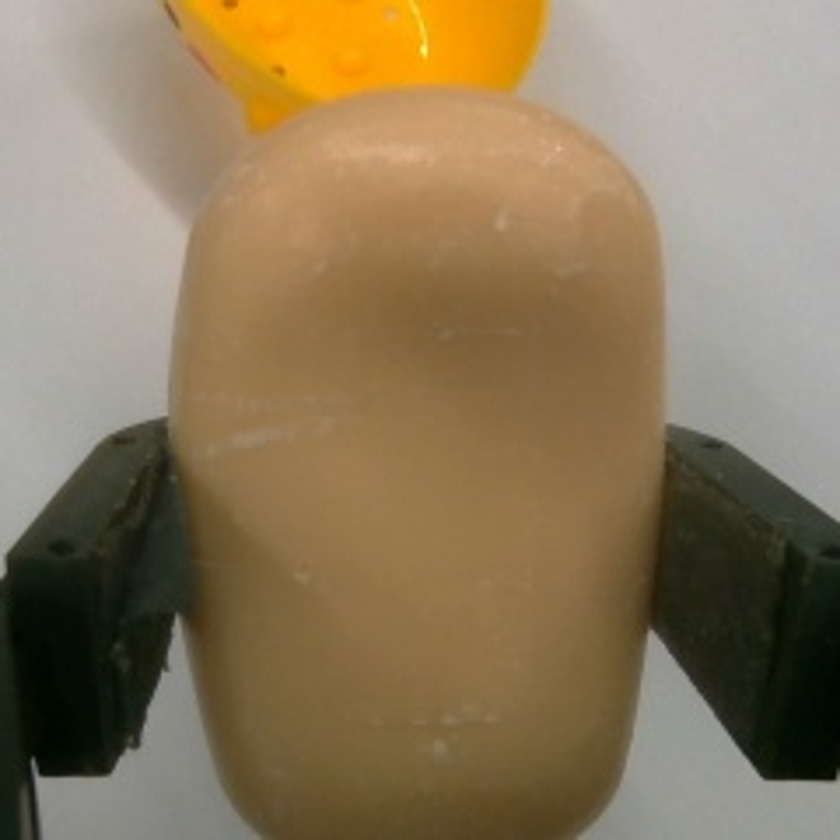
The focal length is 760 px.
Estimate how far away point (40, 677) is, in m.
0.067
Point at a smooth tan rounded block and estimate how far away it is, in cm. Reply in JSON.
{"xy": [421, 425], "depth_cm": 7.6}
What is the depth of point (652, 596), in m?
0.089
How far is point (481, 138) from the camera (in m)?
0.074
